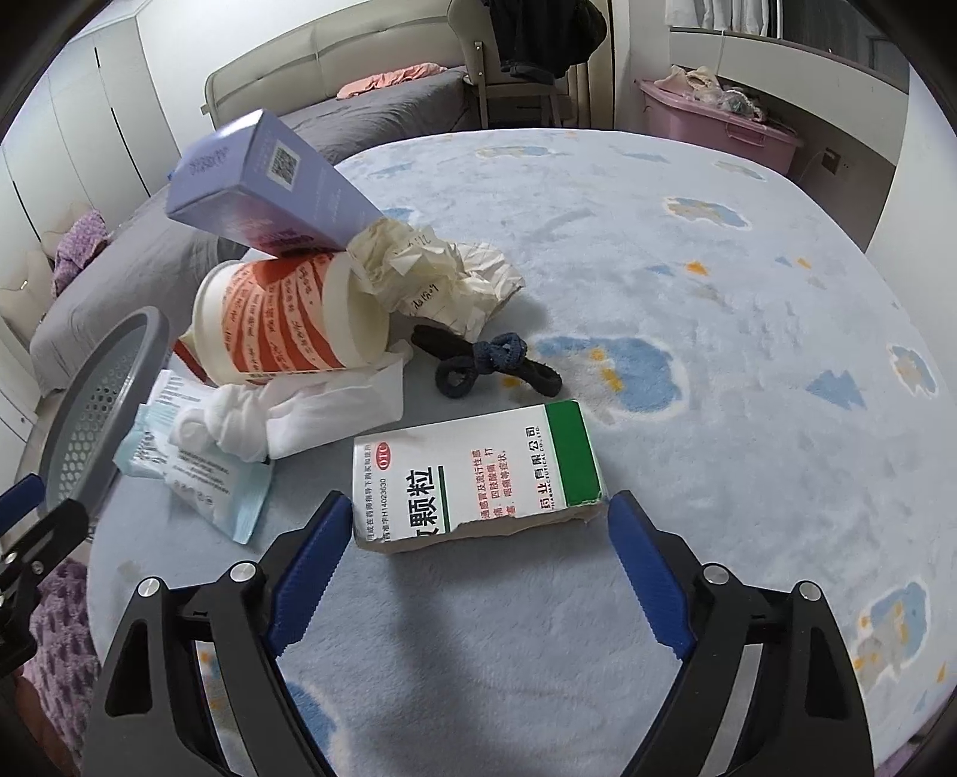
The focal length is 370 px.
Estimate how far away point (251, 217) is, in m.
0.099
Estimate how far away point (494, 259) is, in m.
0.172
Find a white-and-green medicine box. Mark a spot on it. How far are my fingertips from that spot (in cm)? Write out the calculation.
Where the fingertips would meet: at (484, 509), depth ~ 12.9 cm
White-and-green medicine box: at (479, 473), depth ~ 11.2 cm
Forward = object depth - fingertip depth = 11.2 - 12.9 = -1.7 cm
Right of the fingertips ~ -0.2 cm
Down from the fingertips ~ -1.6 cm
Straight-line distance = sqrt(forward**2 + right**2 + down**2) = sqrt((-1.7)**2 + (-0.2)**2 + (-1.6)**2) = 2.3 cm
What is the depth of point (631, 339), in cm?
17.1
